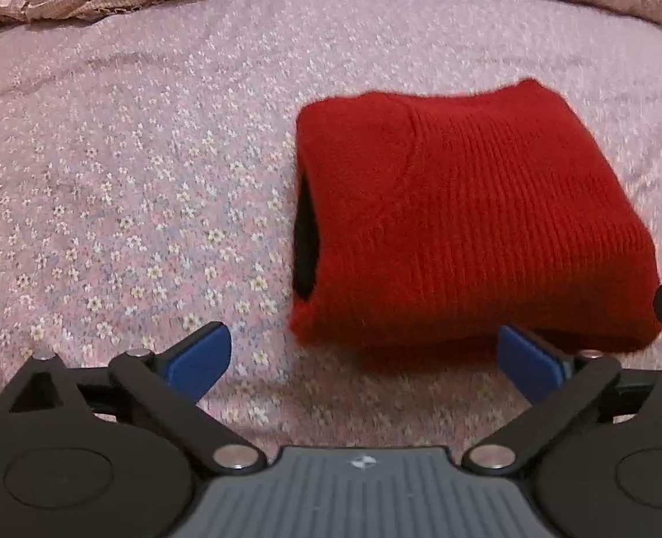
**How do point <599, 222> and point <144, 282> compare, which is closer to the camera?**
point <599, 222>

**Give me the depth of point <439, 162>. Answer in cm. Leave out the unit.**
20.7

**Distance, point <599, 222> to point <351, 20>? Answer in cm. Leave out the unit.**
44.4

